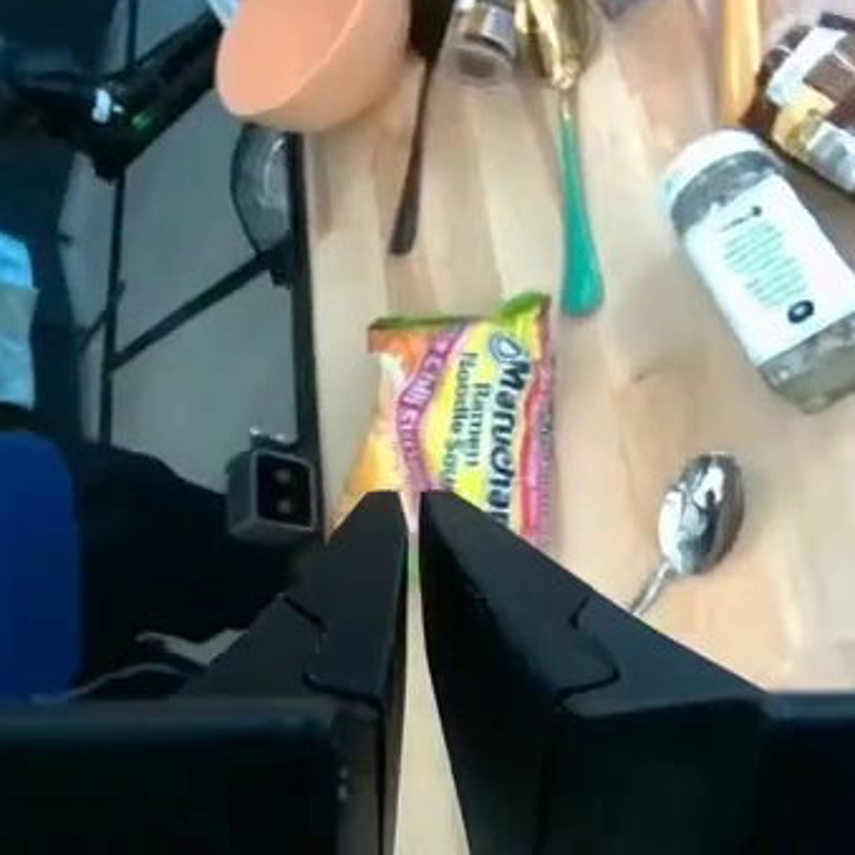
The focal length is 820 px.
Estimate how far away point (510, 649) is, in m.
0.07
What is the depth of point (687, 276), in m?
0.36
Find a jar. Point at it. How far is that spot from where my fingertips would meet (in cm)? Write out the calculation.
Where the fingertips would meet: pixel (426, 535), depth ~ 10.9 cm
Jar: pixel (813, 329), depth ~ 28.1 cm
Forward = object depth - fingertip depth = 28.1 - 10.9 = 17.2 cm
Right of the fingertips ~ 15.0 cm
Down from the fingertips ~ -4.1 cm
Distance = sqrt(forward**2 + right**2 + down**2) = sqrt(17.2**2 + 15.0**2 + (-4.1)**2) = 23.2 cm
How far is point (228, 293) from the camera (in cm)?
221.6
